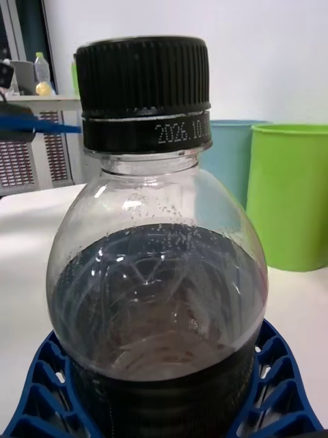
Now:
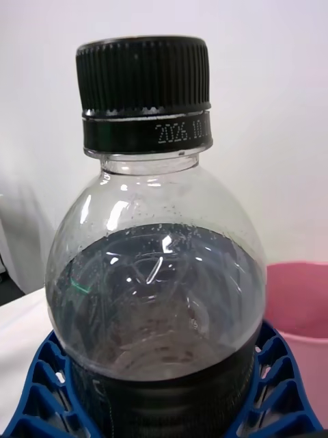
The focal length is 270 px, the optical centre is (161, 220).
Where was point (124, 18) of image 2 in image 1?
out of view
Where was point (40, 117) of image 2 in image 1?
[145, 4]
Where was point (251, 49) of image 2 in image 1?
out of view
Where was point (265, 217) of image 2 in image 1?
out of view
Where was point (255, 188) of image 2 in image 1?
out of view
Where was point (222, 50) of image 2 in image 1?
out of view
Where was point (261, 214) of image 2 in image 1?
out of view
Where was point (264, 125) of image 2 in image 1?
out of view
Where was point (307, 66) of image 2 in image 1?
out of view
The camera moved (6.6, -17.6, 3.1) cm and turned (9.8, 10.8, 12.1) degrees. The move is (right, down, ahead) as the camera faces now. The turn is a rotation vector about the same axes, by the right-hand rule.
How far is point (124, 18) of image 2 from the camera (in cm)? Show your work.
Same point in image 1: out of view, so can't triangulate
Depth ~ 53.9 cm
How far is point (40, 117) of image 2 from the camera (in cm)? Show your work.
Same point in image 1: (145, 4)
Lens distortion: too large to triangulate
Depth ~ 101.7 cm
